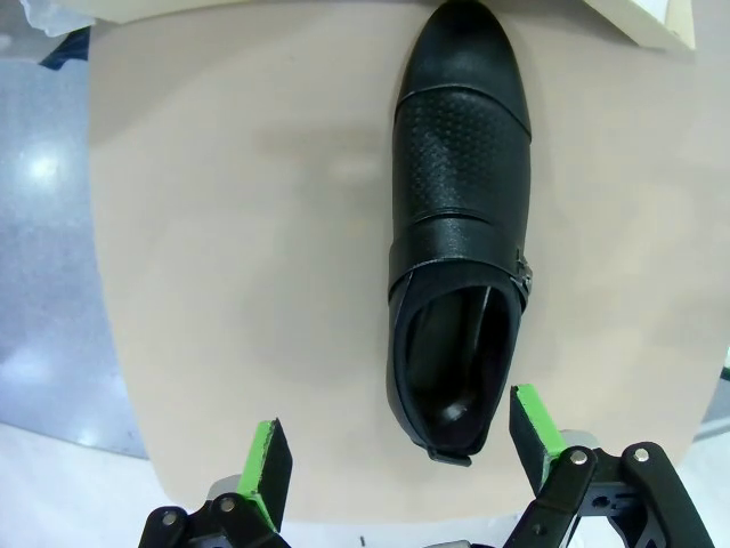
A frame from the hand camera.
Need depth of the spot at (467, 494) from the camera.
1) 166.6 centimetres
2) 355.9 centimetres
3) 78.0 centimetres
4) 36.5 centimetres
4)
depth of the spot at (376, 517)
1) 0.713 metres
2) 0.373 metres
2)
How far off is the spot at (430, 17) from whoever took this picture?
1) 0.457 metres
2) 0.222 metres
2)
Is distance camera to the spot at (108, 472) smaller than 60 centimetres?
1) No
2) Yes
1)
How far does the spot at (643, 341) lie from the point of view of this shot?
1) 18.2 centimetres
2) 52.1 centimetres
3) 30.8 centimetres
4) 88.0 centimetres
3)
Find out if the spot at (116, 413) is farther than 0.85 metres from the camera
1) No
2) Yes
2)
